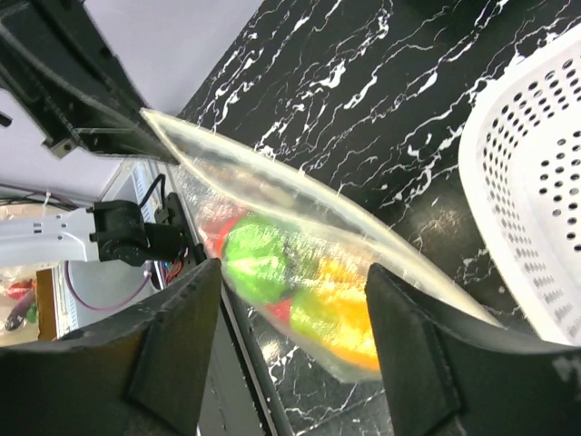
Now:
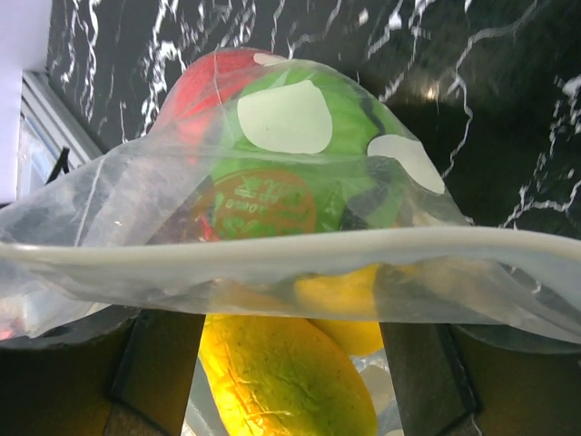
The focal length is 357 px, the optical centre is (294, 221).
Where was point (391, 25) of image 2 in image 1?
[396, 197]
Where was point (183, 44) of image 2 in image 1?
[279, 153]
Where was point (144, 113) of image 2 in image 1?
hidden
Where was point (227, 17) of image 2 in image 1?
[311, 151]
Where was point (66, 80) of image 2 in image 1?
hidden
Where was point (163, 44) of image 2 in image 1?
[266, 146]
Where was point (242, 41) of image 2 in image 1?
[315, 168]
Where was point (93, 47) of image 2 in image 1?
[217, 125]
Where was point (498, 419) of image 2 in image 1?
on the gripper
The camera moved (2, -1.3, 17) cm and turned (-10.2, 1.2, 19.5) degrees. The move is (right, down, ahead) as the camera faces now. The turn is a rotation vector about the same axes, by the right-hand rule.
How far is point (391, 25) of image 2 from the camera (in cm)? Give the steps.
Same point in image 1: (396, 197)
Lens distortion: small
Corrected for the turn = (396, 197) rotated by (10.2, -1.2, -19.5) degrees = (366, 100)
Shift in y = 100 - 25 = 75 px
Pixels from centre = 100 - 221 = -121 px
Depth = (focal length · move down - pixels from centre · move ahead) / shift = (357 · (-1.3) - (-121) · 17) / 75 = (-464.1 - (-2057)) / 75 = 1592.9 / 75 = 21.2 cm
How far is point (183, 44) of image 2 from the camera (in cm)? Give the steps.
Same point in image 1: (279, 153)
Lens distortion: small
Corrected for the turn = (279, 153) rotated by (10.2, -1.2, -19.5) degrees = (237, 96)
Shift in x = 237 - 183 = 54 px
Pixels from centre = 237 - 294 = -57 px
Depth = (focal length · move right - pixels from centre · move ahead) / shift = (357 · 2 - (-57) · 17) / 54 = (714 - (-969)) / 54 = 1683 / 54 = 31.2 cm
